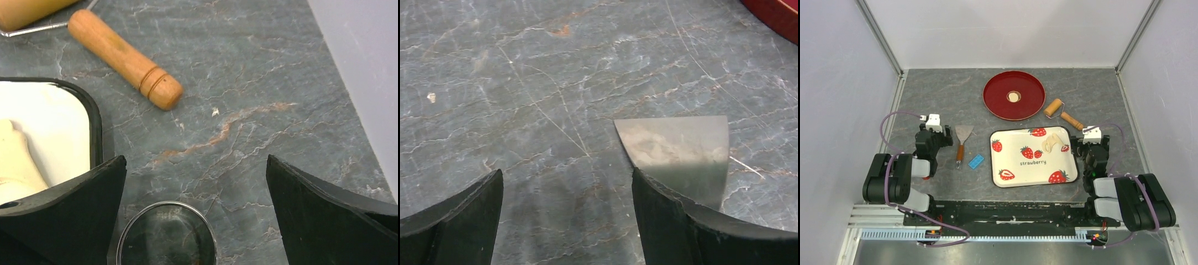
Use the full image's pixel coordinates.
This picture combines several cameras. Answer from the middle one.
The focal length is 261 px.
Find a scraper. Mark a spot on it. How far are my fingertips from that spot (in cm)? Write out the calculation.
Where the fingertips would meet: pixel (569, 177), depth ≈ 14.9 cm
Scraper: pixel (680, 147), depth ≈ 19.5 cm
Forward = object depth - fingertip depth = 19.5 - 14.9 = 4.6 cm
Right of the fingertips ≈ 8.3 cm
Down from the fingertips ≈ -1.7 cm
Total distance = sqrt(forward^2 + right^2 + down^2) = sqrt(4.6^2 + 8.3^2 + (-1.7)^2) = 9.6 cm
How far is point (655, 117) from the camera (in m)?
0.205
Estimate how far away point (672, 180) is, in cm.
18.6
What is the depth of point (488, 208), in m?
0.115
